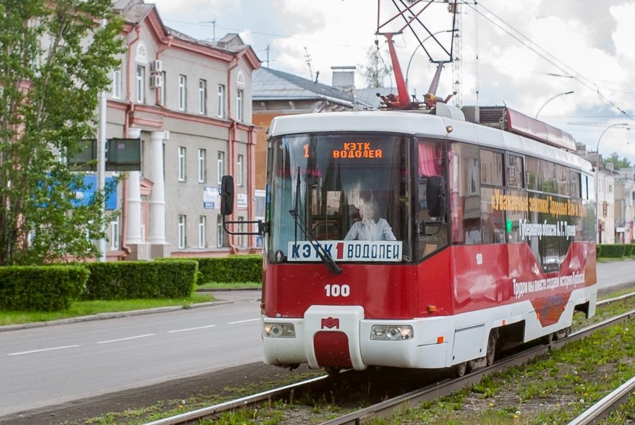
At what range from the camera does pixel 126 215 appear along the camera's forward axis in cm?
4731

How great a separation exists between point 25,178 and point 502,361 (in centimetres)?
1619

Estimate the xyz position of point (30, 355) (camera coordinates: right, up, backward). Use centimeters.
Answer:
(-456, -227, -1860)

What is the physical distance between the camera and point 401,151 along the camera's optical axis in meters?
12.1

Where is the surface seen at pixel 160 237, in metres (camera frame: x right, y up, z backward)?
(-6.57, -1.04, -48.72)

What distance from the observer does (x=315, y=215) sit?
12.1 metres

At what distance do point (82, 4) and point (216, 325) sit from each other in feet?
30.8

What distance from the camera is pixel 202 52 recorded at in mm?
53107

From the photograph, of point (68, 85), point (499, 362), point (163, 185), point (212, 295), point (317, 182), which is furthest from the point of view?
point (163, 185)

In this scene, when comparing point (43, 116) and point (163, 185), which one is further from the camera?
point (163, 185)

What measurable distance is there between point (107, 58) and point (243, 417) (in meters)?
19.3

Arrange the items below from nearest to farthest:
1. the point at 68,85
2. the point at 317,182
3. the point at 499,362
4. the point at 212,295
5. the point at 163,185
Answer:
1. the point at 317,182
2. the point at 499,362
3. the point at 68,85
4. the point at 212,295
5. the point at 163,185

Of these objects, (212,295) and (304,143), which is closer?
(304,143)

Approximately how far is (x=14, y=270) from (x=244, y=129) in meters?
31.1

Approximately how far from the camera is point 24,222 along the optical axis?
28722 millimetres

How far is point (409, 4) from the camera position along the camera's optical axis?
1794 cm

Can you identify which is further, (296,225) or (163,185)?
(163,185)

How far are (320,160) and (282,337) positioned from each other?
189 cm

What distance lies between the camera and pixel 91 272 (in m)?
32.1

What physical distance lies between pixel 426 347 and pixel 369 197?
164 cm

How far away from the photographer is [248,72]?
58.4 metres

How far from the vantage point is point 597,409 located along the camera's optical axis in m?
10.7

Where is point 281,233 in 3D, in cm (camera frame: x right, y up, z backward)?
(-38, -23, -1234)
